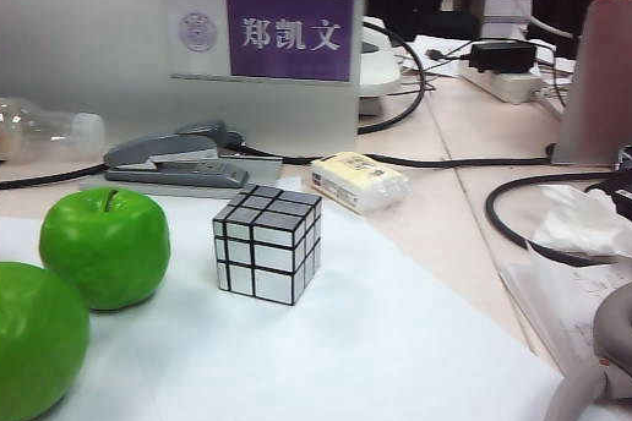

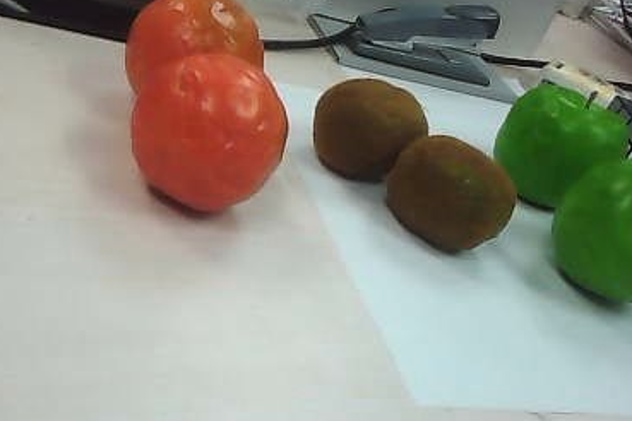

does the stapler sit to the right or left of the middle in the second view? right
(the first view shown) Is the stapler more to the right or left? left
